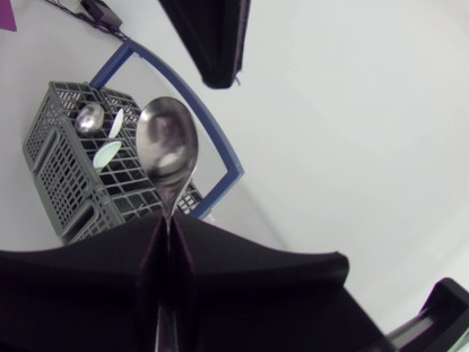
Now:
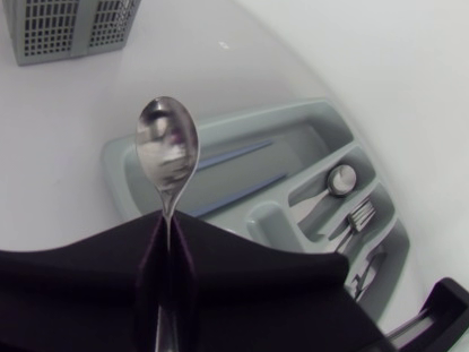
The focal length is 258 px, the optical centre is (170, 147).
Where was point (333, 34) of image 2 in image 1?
[291, 191]
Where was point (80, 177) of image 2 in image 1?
out of view
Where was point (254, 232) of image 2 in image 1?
out of view
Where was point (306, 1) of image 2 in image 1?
[274, 159]
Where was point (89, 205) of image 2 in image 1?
out of view
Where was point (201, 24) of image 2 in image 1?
hidden
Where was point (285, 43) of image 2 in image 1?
[246, 191]
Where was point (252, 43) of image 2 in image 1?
[227, 205]
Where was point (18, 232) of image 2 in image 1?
out of view
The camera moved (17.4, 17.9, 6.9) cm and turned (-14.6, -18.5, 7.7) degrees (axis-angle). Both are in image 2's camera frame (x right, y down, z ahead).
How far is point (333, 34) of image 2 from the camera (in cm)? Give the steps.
In image 1: (291, 191)
Lens distortion: too large to triangulate
Depth by eye ≈ 48.7 cm
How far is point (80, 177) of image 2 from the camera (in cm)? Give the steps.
In image 1: out of view, so can't triangulate
Depth by eye ≈ 20.1 cm
